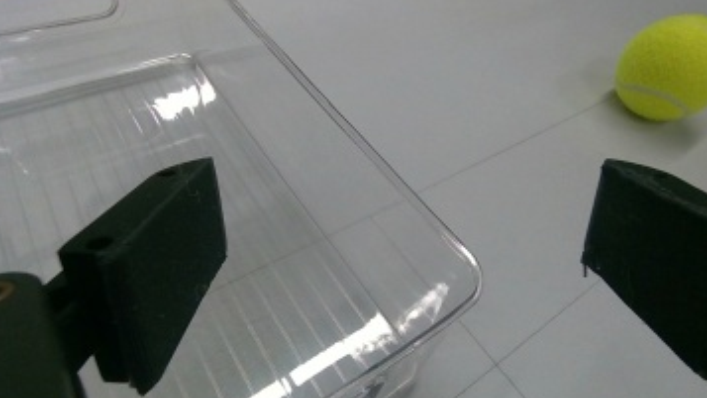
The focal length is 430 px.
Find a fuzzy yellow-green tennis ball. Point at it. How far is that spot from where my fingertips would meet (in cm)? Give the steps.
Where the fingertips would meet: at (397, 199), depth ≈ 10.8 cm
Fuzzy yellow-green tennis ball: at (676, 66), depth ≈ 26.2 cm
Forward = object depth - fingertip depth = 26.2 - 10.8 = 15.4 cm
Right of the fingertips ≈ 17.8 cm
Down from the fingertips ≈ -8.9 cm
Distance = sqrt(forward^2 + right^2 + down^2) = sqrt(15.4^2 + 17.8^2 + (-8.9)^2) = 25.2 cm
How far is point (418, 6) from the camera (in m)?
0.368
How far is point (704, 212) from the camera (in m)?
0.069
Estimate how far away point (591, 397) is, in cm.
17.2
